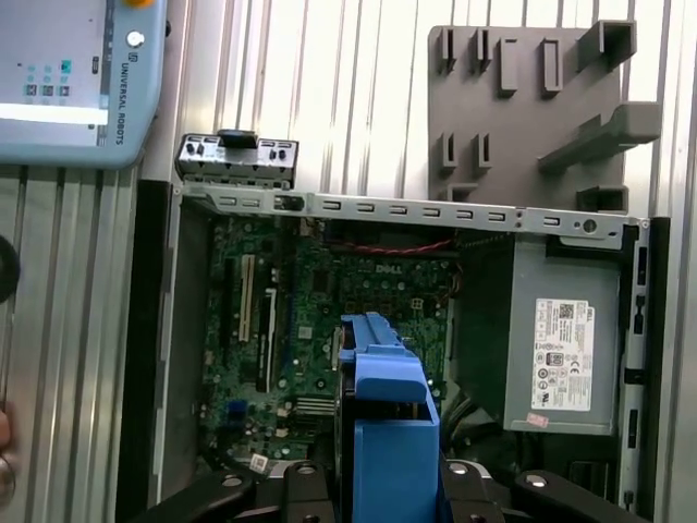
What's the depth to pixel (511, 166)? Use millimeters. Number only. 456
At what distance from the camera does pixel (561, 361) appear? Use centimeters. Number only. 30.2
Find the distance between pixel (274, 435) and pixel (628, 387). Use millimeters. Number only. 312
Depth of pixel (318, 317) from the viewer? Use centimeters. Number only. 43.8
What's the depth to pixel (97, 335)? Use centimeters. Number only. 45.1
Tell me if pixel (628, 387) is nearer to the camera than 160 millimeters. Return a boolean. False
